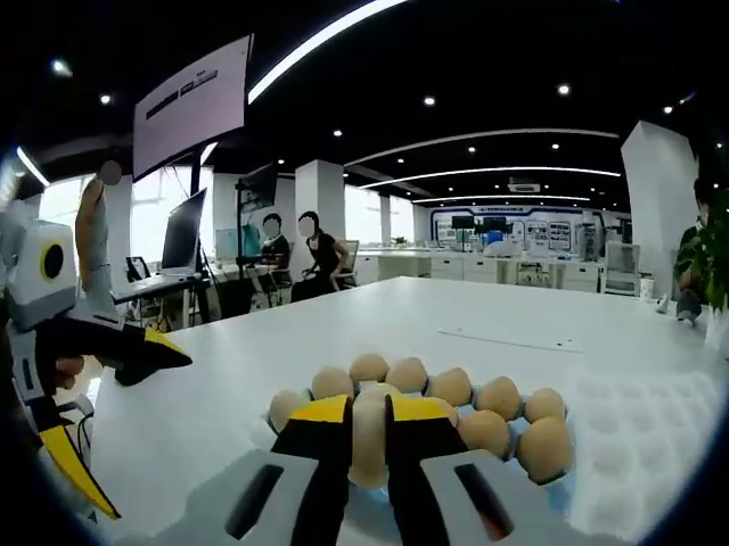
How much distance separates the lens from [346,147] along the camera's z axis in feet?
13.307

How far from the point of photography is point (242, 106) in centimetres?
45.5

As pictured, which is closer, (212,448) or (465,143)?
(212,448)

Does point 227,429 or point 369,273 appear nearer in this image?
point 227,429

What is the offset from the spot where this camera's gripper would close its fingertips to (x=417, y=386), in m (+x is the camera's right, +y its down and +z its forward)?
(0.035, 0.042, 0.080)

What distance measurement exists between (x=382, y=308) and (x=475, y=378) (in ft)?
1.285

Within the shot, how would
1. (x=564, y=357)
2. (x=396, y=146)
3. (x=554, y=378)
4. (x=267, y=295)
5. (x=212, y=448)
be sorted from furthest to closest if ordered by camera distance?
(x=396, y=146) → (x=267, y=295) → (x=564, y=357) → (x=554, y=378) → (x=212, y=448)

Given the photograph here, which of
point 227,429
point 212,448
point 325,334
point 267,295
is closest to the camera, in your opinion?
point 212,448

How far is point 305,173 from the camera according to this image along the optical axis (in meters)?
4.380

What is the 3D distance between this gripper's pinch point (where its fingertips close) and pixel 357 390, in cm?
10.3

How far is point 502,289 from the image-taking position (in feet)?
2.790

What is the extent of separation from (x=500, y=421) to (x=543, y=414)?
0.053 meters

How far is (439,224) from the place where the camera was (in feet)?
20.203

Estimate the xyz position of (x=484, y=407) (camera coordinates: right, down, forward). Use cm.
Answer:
(9.6, 10.4, 16.2)

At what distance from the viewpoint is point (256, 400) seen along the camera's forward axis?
0.236 metres

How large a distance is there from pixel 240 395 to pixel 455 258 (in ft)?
8.844

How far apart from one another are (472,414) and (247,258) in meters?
1.851

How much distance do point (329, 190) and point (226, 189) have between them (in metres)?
2.241

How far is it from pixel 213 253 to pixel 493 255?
15.618 feet

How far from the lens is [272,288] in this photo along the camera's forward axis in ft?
7.667

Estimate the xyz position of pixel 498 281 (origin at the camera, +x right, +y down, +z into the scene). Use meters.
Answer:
(1.498, -0.010, 2.492)

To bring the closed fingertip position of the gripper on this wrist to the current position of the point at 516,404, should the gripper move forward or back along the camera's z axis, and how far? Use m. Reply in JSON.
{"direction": "forward", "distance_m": 0.027}

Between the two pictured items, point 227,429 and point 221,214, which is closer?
point 227,429

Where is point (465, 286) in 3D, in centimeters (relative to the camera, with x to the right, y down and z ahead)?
(40.6, 1.5, 95.3)

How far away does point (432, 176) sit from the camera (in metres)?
5.386

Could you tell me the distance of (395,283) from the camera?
3.402 ft

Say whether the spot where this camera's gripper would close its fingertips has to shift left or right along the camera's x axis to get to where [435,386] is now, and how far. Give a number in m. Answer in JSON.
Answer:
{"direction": "right", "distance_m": 0.050}
